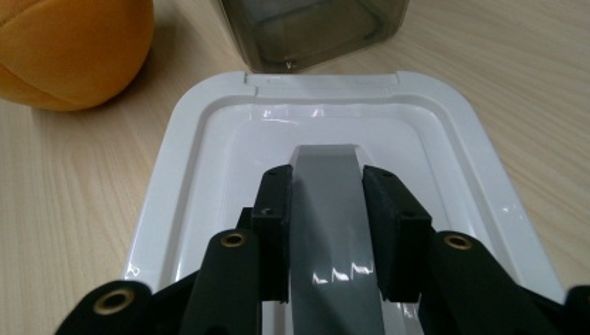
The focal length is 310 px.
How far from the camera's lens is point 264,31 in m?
0.188

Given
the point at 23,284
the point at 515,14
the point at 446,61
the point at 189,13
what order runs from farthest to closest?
the point at 189,13
the point at 515,14
the point at 446,61
the point at 23,284

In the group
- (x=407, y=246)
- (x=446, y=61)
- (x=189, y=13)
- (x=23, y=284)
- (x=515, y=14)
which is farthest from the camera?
(x=189, y=13)

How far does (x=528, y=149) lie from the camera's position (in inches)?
6.68

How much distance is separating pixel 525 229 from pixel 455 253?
0.103m

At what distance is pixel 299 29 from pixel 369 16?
5.1 centimetres

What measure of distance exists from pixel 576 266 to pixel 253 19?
20.3cm

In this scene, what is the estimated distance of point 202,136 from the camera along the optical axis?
17.2 cm

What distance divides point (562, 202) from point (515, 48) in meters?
0.124

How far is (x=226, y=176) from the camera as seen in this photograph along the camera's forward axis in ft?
0.528

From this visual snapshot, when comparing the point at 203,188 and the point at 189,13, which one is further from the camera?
the point at 189,13

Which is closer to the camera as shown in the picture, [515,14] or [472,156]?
[472,156]

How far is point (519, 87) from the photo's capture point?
0.644 ft

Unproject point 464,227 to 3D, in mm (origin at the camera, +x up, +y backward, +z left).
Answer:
(-28, -140, -77)

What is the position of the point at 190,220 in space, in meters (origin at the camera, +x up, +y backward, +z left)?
(-0.024, -0.139, 0.047)

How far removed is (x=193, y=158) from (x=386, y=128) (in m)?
0.110

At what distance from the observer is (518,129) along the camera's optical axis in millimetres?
178

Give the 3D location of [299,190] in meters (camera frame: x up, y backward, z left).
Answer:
(-0.007, -0.093, -0.002)

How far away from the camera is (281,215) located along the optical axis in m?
0.072

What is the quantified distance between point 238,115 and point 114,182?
85mm

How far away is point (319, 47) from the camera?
0.699 feet

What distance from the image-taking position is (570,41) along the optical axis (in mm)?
217

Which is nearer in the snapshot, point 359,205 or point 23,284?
point 359,205
